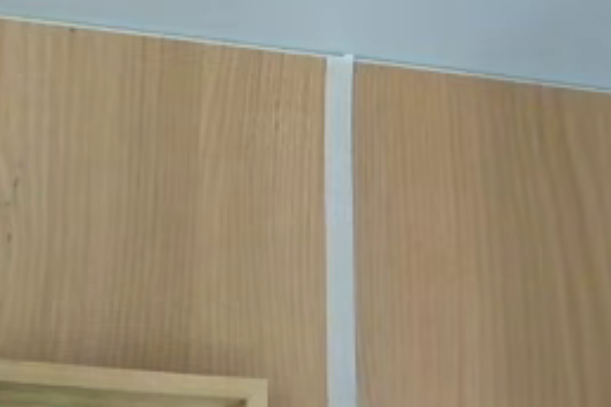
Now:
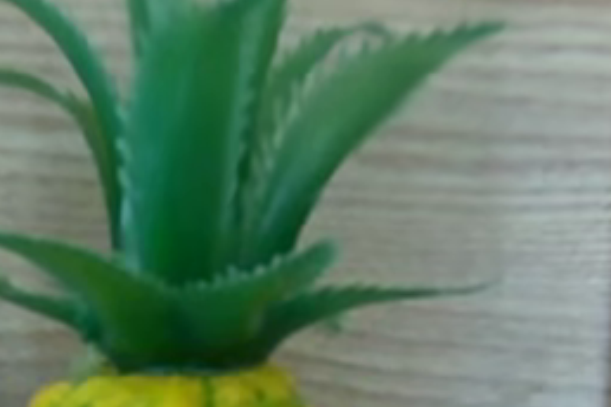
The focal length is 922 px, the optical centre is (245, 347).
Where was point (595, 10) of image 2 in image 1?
out of view
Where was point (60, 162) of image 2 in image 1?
out of view
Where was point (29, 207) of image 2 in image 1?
out of view
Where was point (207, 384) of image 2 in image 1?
out of view
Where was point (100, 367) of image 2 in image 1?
out of view
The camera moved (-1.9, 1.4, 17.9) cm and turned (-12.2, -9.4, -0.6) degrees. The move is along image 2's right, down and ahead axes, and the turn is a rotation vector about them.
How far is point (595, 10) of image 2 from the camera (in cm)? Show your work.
In image 1: out of view, so can't triangulate
Depth by eye ~ 16.4 cm
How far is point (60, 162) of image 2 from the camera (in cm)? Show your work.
In image 1: out of view, so can't triangulate
Depth by eye ~ 16.4 cm
